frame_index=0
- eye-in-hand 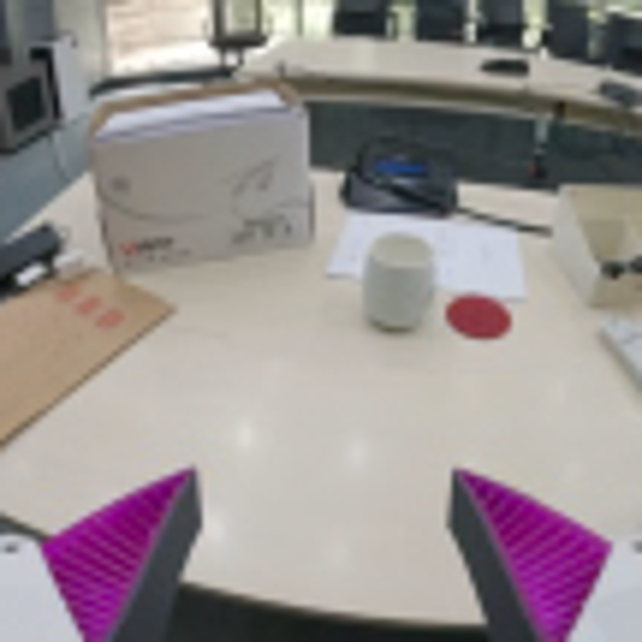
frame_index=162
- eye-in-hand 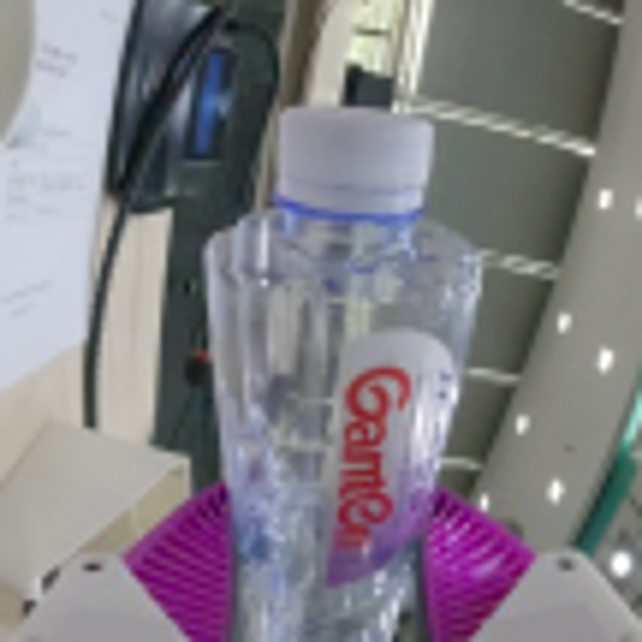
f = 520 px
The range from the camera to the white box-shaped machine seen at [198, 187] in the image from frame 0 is 0.701 m.
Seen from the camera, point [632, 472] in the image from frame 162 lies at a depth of 3.174 m.
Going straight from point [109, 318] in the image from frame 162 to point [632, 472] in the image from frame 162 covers 3.837 m.
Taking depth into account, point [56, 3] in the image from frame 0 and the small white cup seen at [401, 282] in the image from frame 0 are 4.602 m apart.
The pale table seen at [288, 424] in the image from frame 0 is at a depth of 0.546 m.
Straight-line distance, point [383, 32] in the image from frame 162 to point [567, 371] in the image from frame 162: 3.525 m.
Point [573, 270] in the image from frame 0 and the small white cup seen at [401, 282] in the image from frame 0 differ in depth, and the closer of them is the small white cup seen at [401, 282] in the image from frame 0.
